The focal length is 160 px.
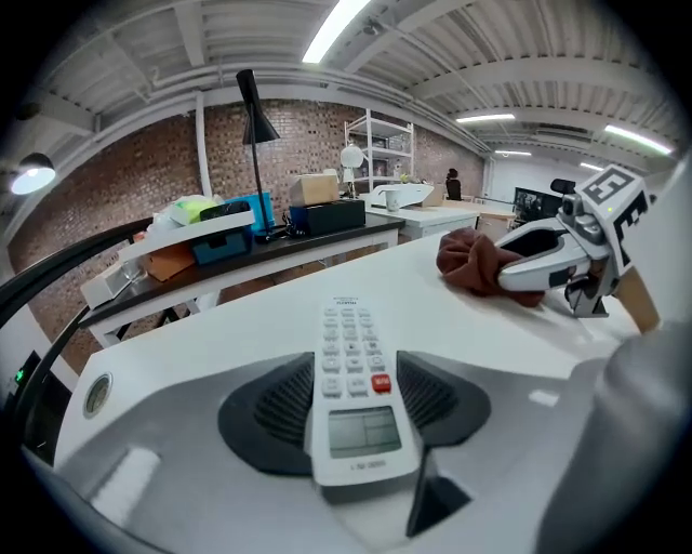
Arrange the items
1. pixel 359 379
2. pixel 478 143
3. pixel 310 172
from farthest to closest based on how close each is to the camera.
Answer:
pixel 478 143, pixel 310 172, pixel 359 379

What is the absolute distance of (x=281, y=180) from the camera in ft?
6.834

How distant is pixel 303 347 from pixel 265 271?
33.4 cm

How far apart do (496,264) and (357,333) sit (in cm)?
16.6

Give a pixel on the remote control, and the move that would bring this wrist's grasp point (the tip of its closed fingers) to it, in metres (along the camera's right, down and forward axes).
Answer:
[348,337], offset (-0.009, -0.011, -0.006)

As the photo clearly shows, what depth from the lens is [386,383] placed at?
0.267 ft

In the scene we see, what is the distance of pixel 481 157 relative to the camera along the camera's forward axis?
4452 mm

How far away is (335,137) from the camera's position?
216.1 cm

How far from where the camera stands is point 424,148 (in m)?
3.190

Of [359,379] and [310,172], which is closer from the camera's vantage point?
[359,379]

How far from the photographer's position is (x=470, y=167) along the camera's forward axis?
433.3 centimetres

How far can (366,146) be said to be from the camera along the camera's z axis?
7.904 feet

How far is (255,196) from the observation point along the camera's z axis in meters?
0.576

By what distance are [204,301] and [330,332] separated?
1678mm

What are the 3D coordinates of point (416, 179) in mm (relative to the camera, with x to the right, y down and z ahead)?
(434, -620, 949)

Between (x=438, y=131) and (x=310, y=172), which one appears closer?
(x=310, y=172)

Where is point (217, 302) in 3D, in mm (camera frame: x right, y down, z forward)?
(-1343, 294, 1388)

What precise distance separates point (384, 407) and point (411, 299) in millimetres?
126
